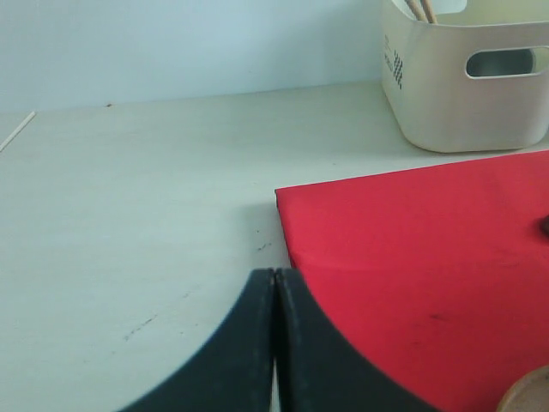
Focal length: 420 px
### Give me the range from the camera to the red cloth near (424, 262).
[A] 172 mm
[B] 46 mm
[C] 89 mm
[D] 333 mm
[D]

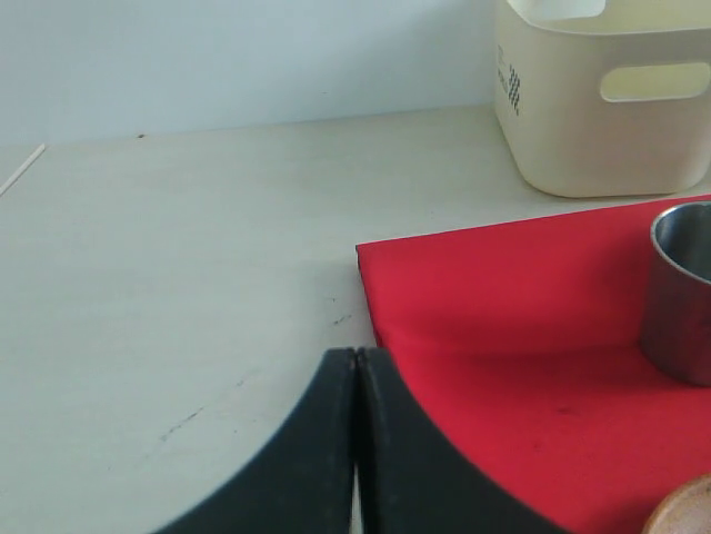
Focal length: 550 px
### Give me the range from the camera to the red cloth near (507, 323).
[A] 349 mm
[B] 215 mm
[A]

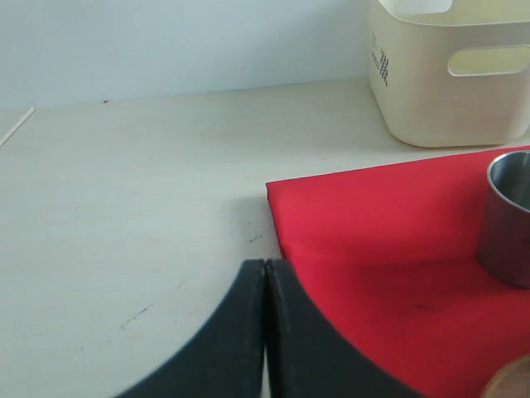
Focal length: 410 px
### Give me the range from the camera to the cup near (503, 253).
[A] 298 mm
[B] 558 mm
[A]

